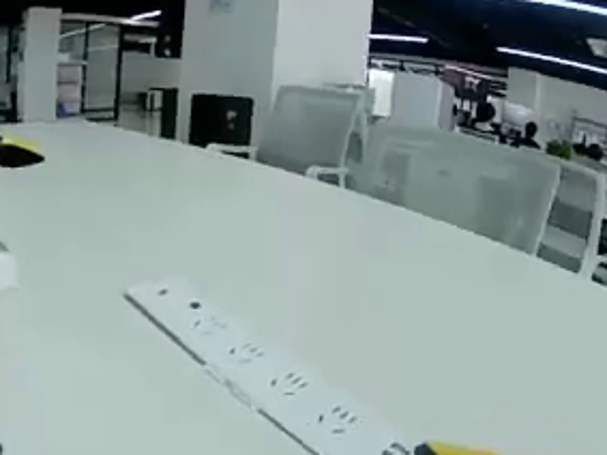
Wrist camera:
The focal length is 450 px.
> Please report the distance between the lens and the spot at x=344, y=213. Give it in cm. No need to be exact.
78
> Okay, the spot at x=389, y=1 versus the spot at x=430, y=288: which one's closer to the camera?
spot at x=430, y=288
> Which is nearer to the camera, would you say: the spot at x=382, y=387 or the spot at x=256, y=9?
spot at x=382, y=387
